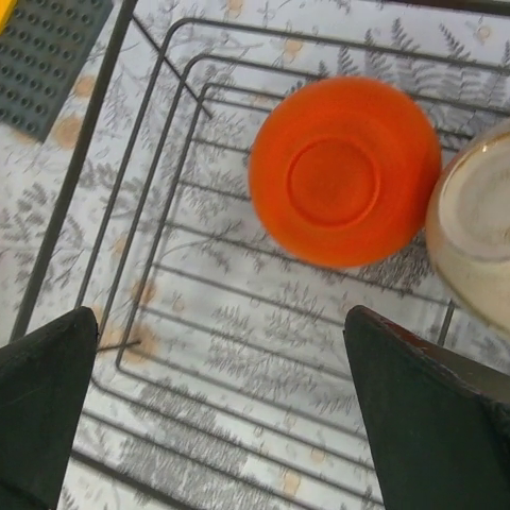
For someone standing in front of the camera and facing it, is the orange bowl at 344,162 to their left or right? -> left
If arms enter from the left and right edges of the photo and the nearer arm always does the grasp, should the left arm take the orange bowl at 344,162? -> no
